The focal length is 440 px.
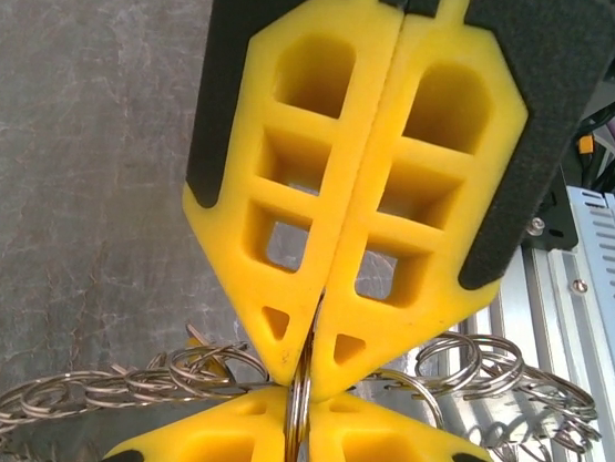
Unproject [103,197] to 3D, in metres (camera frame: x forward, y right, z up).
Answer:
(0.295, -0.141, 0.023)

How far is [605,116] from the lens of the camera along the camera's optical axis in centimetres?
30.2

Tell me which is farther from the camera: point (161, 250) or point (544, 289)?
point (544, 289)

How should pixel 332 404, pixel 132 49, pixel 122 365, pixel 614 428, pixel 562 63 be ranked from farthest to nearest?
1. pixel 132 49
2. pixel 614 428
3. pixel 122 365
4. pixel 332 404
5. pixel 562 63

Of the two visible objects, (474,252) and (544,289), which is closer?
(474,252)

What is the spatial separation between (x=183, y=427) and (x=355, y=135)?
0.177 feet

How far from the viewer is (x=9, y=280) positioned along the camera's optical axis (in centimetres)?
25.1

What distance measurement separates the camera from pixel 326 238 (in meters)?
0.067

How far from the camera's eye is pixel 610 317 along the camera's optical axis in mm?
300

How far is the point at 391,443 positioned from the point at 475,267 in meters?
0.032

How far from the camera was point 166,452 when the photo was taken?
0.206 ft

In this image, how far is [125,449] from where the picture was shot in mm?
64

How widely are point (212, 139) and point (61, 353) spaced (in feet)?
0.725

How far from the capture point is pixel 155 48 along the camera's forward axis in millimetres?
397

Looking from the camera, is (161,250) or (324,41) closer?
(324,41)

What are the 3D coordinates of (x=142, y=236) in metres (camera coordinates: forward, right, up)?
(0.282, -0.109, -0.004)

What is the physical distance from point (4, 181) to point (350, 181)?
312 millimetres

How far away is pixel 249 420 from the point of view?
7.3 cm

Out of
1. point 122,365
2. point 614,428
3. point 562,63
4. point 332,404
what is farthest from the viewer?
point 614,428

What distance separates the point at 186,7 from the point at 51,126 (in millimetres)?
203

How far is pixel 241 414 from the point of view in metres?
0.075

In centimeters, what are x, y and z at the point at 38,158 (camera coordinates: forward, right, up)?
(30.5, -19.3, 5.2)
